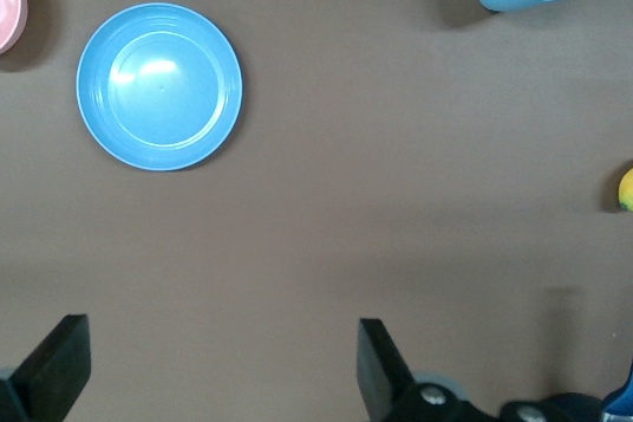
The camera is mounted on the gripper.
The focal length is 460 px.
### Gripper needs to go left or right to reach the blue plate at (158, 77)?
left

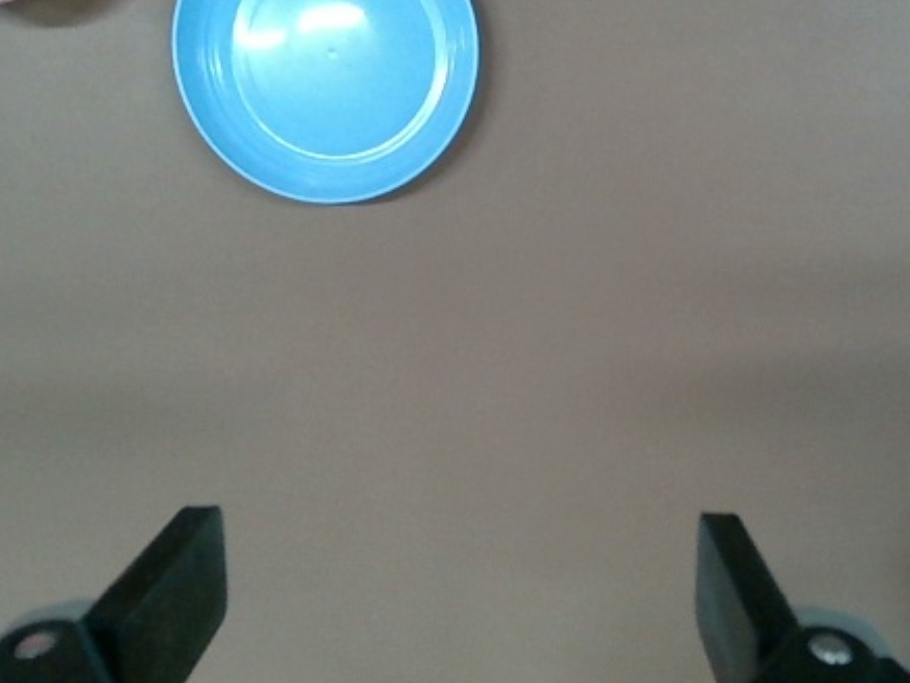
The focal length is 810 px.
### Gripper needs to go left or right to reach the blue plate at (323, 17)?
left

